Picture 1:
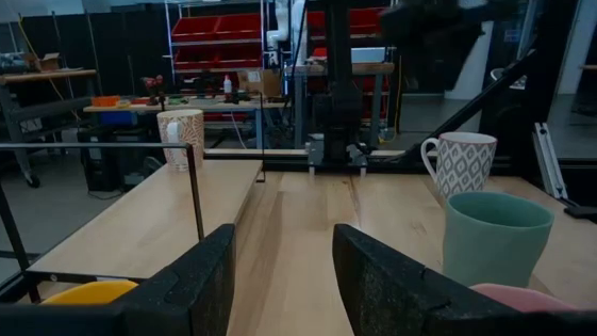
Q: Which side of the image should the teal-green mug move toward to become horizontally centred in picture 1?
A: left
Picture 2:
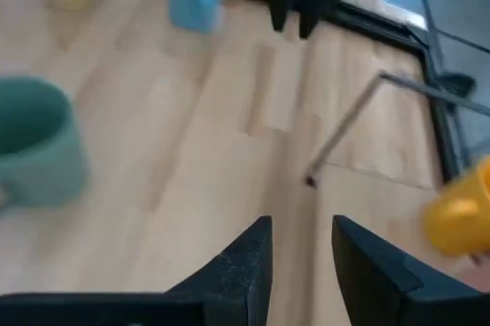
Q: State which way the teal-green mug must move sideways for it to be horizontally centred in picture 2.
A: right
